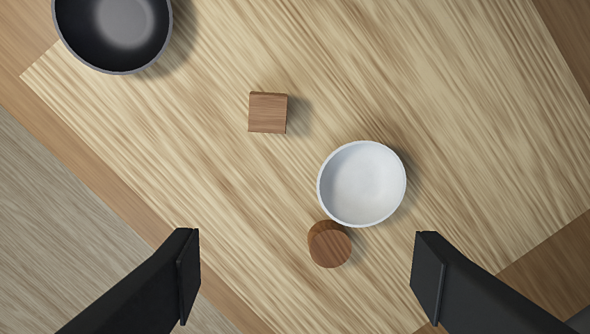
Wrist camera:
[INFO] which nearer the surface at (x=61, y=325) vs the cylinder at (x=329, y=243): the cylinder at (x=329, y=243)
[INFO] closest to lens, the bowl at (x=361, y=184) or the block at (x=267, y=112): the block
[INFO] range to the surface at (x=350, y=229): 16.6 in
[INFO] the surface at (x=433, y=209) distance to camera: 16.6 in
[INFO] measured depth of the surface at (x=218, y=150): 15.3 in
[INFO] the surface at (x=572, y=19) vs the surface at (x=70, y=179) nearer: the surface at (x=572, y=19)
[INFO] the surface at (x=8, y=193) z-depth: 46.8 in
